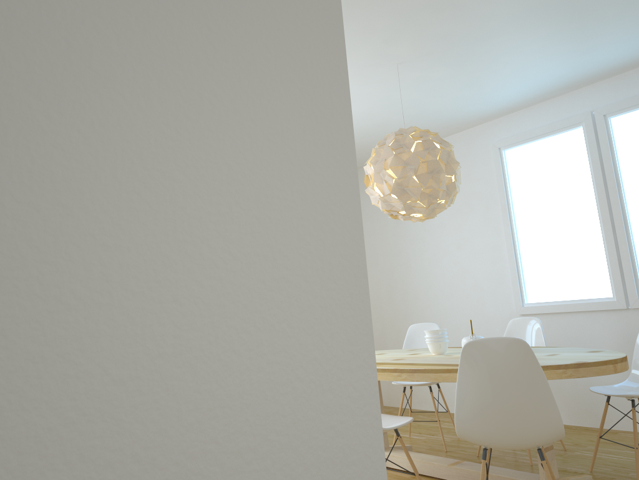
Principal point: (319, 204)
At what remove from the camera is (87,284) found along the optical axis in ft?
0.95

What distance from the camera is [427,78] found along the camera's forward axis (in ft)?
13.5

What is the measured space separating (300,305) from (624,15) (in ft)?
12.5

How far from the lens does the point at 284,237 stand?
379mm

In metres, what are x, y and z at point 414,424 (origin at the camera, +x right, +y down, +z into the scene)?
(0.86, 1.98, 4.99)

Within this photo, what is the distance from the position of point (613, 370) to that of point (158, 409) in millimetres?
2828

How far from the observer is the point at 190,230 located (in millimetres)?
335

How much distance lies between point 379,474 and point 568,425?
4824 millimetres

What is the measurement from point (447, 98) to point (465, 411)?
289 cm

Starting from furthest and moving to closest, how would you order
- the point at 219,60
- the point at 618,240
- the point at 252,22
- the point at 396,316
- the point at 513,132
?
the point at 396,316 > the point at 513,132 > the point at 618,240 > the point at 252,22 > the point at 219,60

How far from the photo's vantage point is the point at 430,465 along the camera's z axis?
3.41 m

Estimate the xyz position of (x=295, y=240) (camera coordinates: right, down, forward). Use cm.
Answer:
(-2, 2, 38)

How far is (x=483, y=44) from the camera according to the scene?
365 centimetres

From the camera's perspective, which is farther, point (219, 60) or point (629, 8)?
point (629, 8)

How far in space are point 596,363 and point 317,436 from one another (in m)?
2.66

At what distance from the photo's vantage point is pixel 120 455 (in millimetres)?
284

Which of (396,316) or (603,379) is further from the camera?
(396,316)

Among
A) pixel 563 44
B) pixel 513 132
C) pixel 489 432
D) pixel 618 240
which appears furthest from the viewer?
pixel 513 132

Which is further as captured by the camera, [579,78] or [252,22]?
[579,78]

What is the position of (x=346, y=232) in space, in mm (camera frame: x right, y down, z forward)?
(20, 21, 415)

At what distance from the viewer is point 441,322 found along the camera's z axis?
18.2 feet

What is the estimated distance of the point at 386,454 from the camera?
12.1ft

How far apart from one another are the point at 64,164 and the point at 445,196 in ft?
10.9
